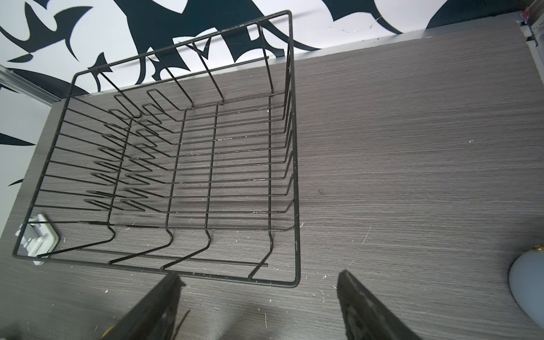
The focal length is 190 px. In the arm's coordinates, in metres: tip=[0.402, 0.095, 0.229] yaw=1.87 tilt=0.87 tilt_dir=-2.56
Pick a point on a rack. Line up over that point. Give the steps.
Rack: pixel (167, 190)
Spot straight below the gripper: (302, 257)
Gap right in the image: about -0.259 m
Gap up in the image: about 0.118 m
Image right, in the arm's axes = (cos(yaw), sin(yaw)) = (cos(1.87), sin(1.87)) = (-0.295, 0.956)
Image up, in the arm's axes = (-sin(yaw), cos(yaw)) = (-0.956, -0.295)
Move = gap right * image right + gap up * image up = -0.259 * (-0.295, 0.956) + 0.118 * (-0.956, -0.295) = (-0.036, -0.282) m
Target = tip + move = (0.402, 0.095) + (-0.036, -0.282) = (0.366, -0.187) m
Length of the move = sqrt((-0.036)^2 + (-0.282)^2) = 0.284 m
Lined up to begin with (within 0.02 m)? 0.284 >= 0.02, so no
